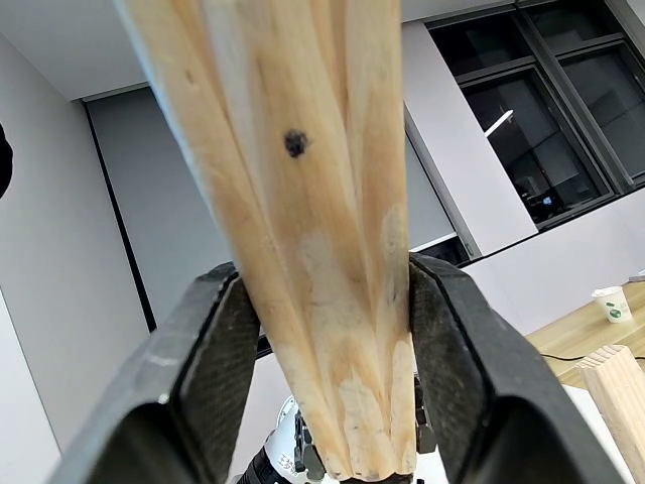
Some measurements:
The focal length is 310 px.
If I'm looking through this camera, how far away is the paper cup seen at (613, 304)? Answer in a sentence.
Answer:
In this image, the depth of the paper cup seen at (613, 304) is roughly 843 mm.
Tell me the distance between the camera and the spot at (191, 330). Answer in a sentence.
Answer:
The distance from the camera to the spot at (191, 330) is 61 mm.
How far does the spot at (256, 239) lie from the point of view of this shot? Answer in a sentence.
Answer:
The range from the camera to the spot at (256, 239) is 70 mm.
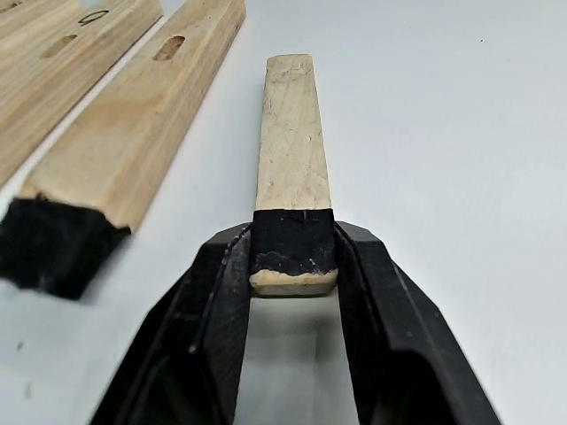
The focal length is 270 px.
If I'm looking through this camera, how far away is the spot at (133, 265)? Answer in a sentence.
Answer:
In this image, the depth of the spot at (133, 265) is roughly 101 mm.
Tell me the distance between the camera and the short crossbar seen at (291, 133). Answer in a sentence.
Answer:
The distance from the camera to the short crossbar seen at (291, 133) is 120 mm.
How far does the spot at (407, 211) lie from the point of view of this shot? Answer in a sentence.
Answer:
The range from the camera to the spot at (407, 211) is 114 mm.
